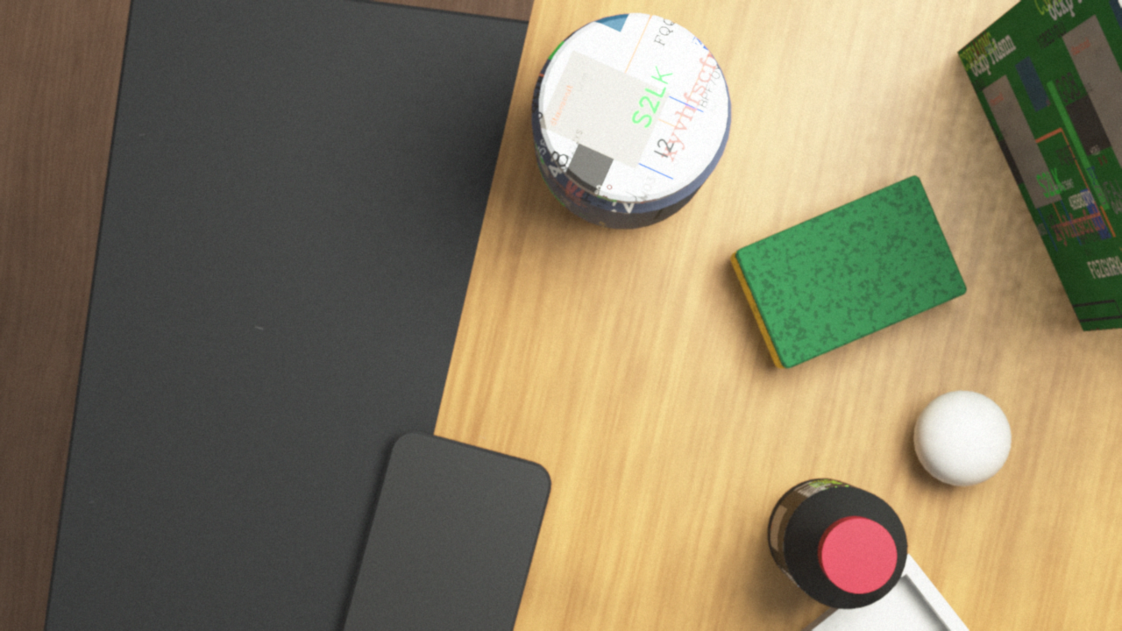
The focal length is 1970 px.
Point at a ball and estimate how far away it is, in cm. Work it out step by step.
Location: (962, 438)
Opposite edges: (913, 438), (1011, 438)
Size in the image = 1011 − 913 = 98 px
Real size ≈ 4.2 cm
Depth = focal length × real size / size in the image = 1970 × 4.2 / 98 = 84.4 cm
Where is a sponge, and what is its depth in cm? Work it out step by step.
Location: (848, 272)
Opposite edges: (753, 313), (942, 233)
Size in the image = √((942 − 753)² + (313 − 233)²) = 205 px
Real size ≈ 9.1 cm
Depth = focal length × real size / size in the image = 1970 × 9.1 / 205 = 87.4 cm
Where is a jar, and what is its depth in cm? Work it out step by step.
Location: (629, 120)
Opposite edges: (547, 59), (706, 179)
Size in the image = √((706 − 547)² + (179 − 59)²) = 199 px
Real size ≈ 8.2 cm
Depth = focal length × real size / size in the image = 1970 × 8.2 / 199 = 81.2 cm
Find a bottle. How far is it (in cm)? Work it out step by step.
Location: (838, 542)
Opposite edges: (814, 599), (858, 488)
Size in the image = √((858 − 814)² + (599 − 488)²) = 119 px
Real size ≈ 5.0 cm
Depth = focal length × real size / size in the image = 1970 × 5.0 / 119 = 82.8 cm
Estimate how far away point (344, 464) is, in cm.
90.1
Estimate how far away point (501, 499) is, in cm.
89.2
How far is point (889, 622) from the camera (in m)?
0.895
